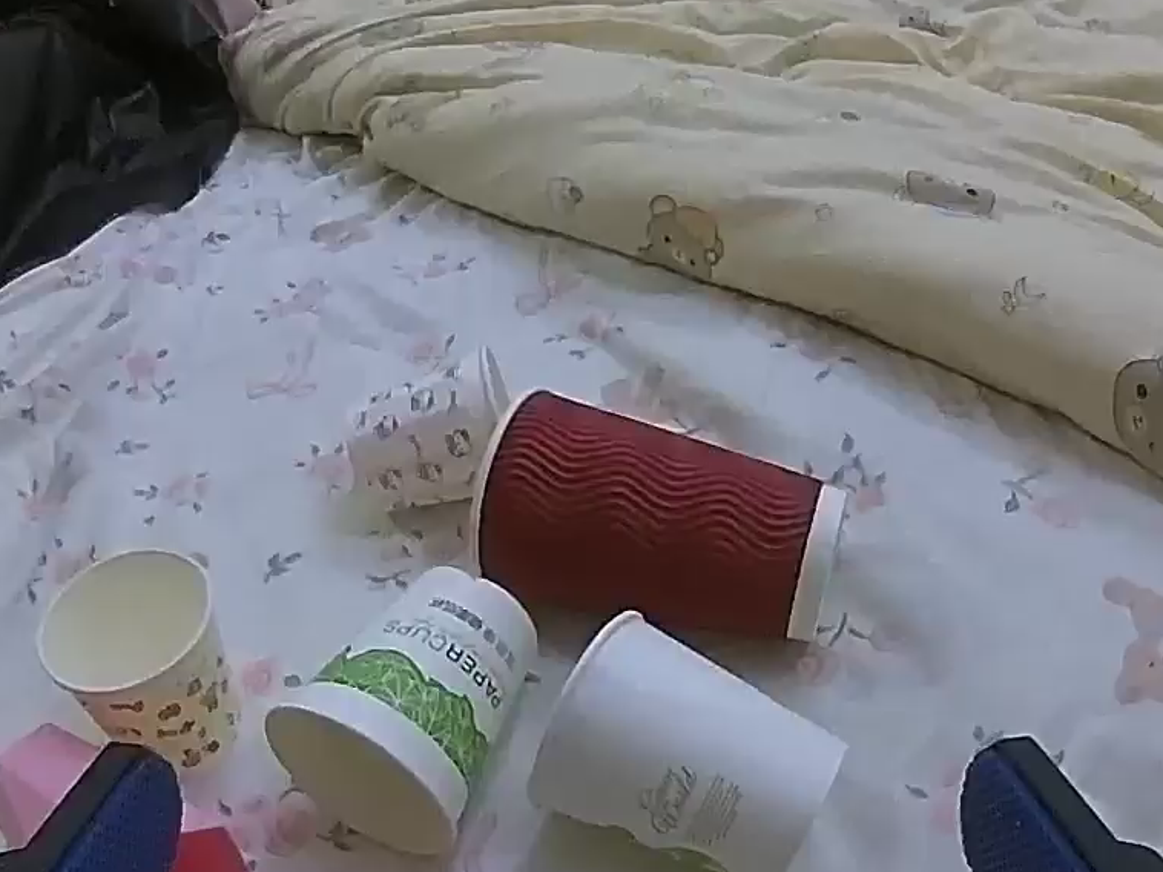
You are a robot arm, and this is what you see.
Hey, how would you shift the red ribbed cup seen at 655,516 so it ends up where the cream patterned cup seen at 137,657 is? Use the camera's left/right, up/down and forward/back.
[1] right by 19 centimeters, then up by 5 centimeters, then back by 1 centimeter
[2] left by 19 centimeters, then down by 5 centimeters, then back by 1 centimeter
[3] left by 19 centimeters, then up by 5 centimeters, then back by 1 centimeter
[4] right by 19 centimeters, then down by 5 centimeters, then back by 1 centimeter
[2]
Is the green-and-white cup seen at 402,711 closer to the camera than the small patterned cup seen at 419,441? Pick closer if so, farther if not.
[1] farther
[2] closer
[2]
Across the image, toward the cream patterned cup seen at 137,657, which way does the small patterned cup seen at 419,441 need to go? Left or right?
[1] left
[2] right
[1]
